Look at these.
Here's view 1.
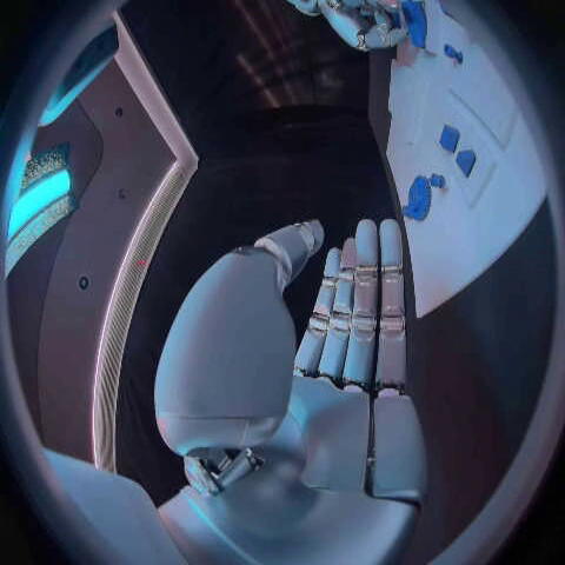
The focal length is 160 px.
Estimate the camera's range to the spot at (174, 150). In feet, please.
4.5 feet
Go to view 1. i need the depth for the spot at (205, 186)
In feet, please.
4.3 feet
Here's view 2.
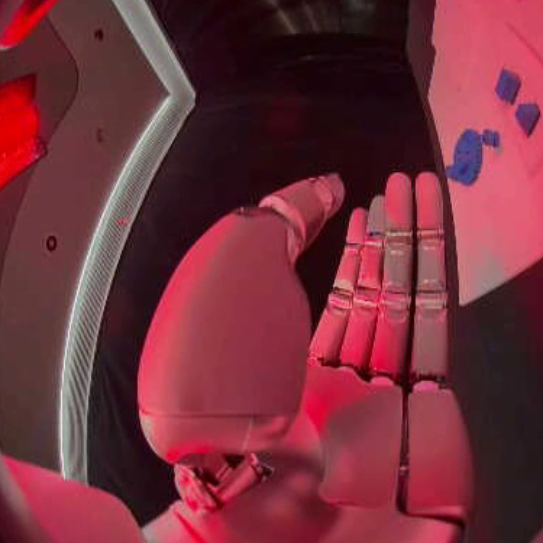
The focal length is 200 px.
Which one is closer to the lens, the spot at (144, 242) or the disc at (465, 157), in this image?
The disc at (465, 157)
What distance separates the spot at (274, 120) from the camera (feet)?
3.4 feet
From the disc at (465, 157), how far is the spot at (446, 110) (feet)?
0.4 feet
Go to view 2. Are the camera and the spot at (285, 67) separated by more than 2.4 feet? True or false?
True
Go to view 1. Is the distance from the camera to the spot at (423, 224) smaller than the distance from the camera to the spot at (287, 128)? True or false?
True
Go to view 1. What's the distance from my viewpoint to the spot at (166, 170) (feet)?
4.3 feet
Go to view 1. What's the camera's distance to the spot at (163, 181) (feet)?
4.3 feet
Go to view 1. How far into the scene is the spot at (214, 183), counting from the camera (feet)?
4.2 feet
